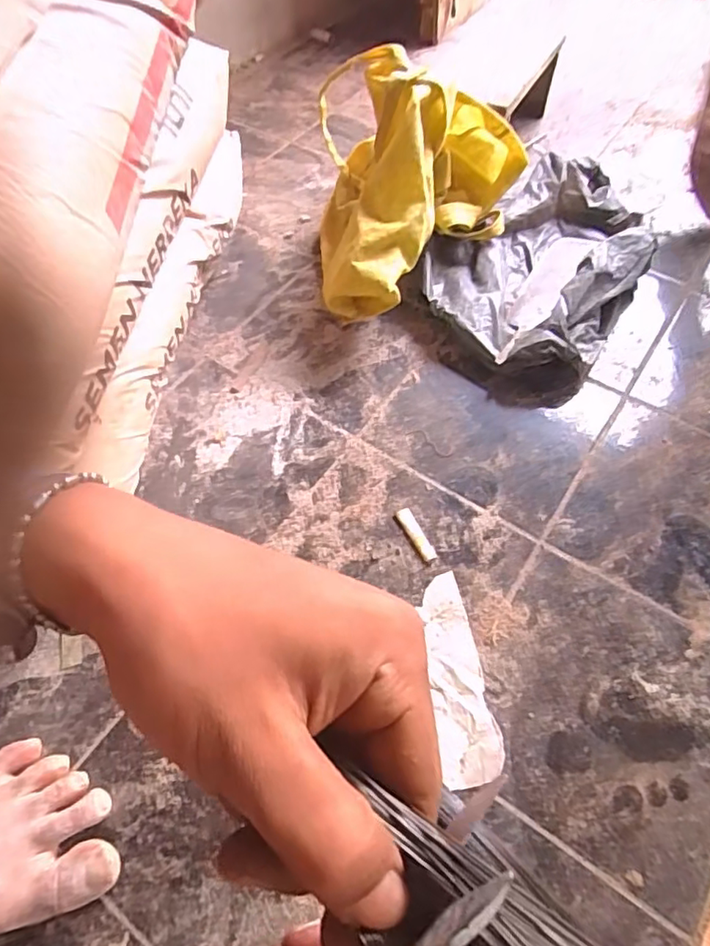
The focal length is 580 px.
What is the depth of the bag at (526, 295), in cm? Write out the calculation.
Edge pixels: (456, 370), (638, 212)
Real span: about 27.9 cm
Span in pixels = sqrt((638 - 456)^2 + (370 - 212)^2) = 241 px
Distance = focal length * real span / span in pixels = 580 * 27.9 / 241 = 67.1 cm
